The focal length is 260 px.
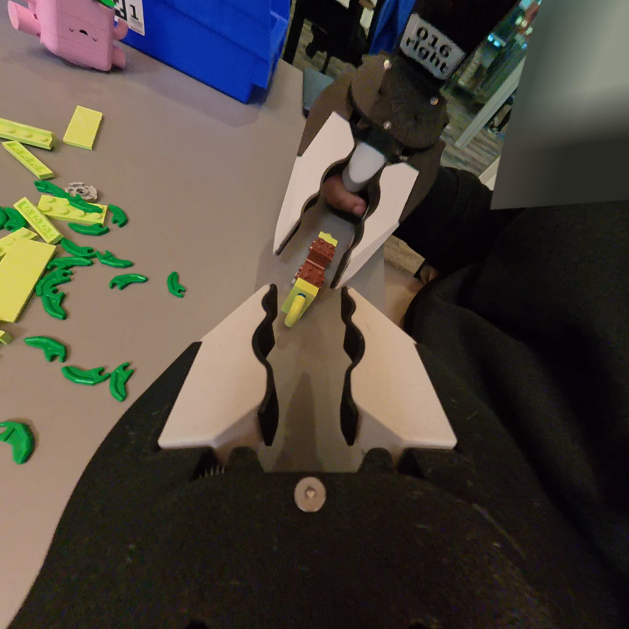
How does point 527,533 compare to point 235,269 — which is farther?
point 235,269

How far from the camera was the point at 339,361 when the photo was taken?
7.65 inches

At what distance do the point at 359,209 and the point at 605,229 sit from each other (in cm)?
16.5

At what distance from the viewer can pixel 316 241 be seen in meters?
0.200

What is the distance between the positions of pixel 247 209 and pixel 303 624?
0.812 feet

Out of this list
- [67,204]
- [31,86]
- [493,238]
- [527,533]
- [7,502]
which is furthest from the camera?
[493,238]

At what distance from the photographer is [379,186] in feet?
0.597

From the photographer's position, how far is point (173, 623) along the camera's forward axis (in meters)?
0.037

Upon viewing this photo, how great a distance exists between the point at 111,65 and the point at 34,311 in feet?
0.910

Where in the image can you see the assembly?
(314, 262)

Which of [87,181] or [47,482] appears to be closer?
[47,482]

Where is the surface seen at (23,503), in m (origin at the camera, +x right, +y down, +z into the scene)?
(-0.112, 0.073, 0.101)

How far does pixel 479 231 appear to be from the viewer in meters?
0.313

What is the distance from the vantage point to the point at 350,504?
1.93 inches

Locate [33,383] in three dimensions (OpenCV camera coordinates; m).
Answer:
(-0.128, 0.031, 0.120)

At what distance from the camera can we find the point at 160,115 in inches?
9.85

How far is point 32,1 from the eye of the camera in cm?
20.0

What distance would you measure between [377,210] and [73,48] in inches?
11.49
